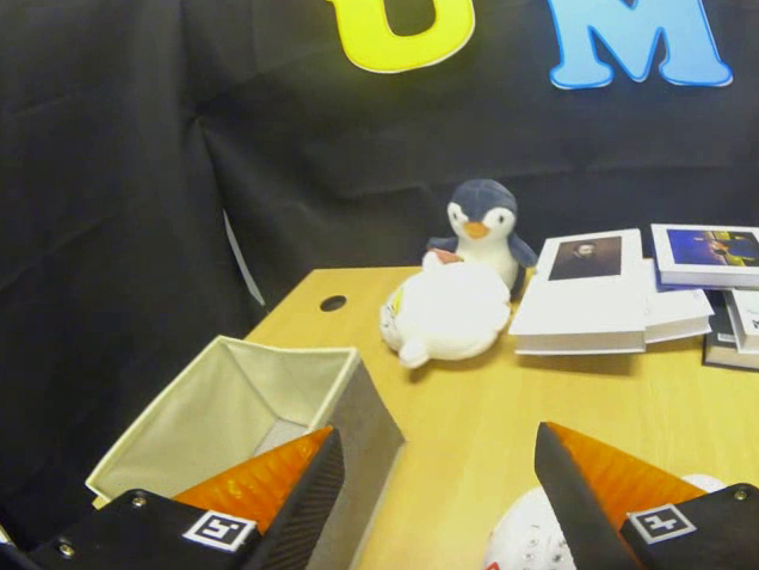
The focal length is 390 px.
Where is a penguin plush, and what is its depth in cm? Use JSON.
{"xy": [481, 209], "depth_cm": 54.9}
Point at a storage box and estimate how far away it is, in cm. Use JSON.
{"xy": [253, 394], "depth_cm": 43.4}
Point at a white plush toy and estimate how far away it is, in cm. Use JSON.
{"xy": [444, 314], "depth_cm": 49.6}
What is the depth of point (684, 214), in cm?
62.2
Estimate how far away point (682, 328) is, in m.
0.415
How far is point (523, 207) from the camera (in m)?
0.742
